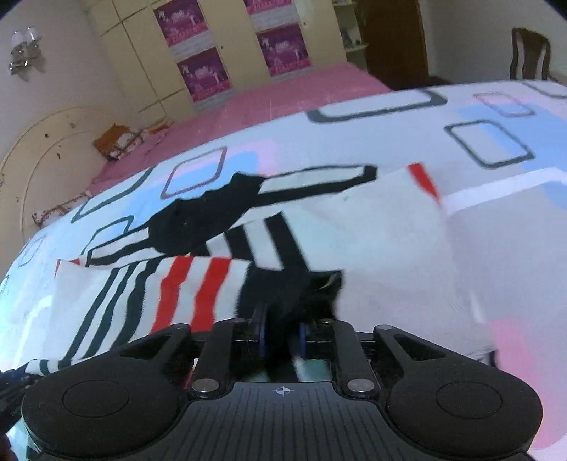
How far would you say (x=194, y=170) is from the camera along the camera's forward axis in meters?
0.393

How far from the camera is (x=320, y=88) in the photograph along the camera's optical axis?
4.068ft

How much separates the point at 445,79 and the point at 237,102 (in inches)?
96.28

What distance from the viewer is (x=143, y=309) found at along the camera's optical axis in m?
0.210

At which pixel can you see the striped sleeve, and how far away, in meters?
(198, 283), 0.208 meters

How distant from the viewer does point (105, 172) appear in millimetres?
1393

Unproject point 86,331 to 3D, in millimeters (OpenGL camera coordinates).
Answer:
(-213, -93, -214)

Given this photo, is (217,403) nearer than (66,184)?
Yes

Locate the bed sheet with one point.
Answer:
[496, 141]

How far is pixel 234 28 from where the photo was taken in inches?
64.00

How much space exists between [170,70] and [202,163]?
7.128 feet

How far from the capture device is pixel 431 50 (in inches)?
81.09

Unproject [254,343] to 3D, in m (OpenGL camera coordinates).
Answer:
(-0.011, -0.035, -0.089)

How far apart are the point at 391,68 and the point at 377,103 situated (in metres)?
2.711

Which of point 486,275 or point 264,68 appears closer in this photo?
point 486,275

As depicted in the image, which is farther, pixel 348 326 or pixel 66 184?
pixel 66 184

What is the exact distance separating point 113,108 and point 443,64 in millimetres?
3355

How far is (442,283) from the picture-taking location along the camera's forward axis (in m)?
0.153

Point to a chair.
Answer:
[529, 53]

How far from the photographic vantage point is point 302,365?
0.130 m
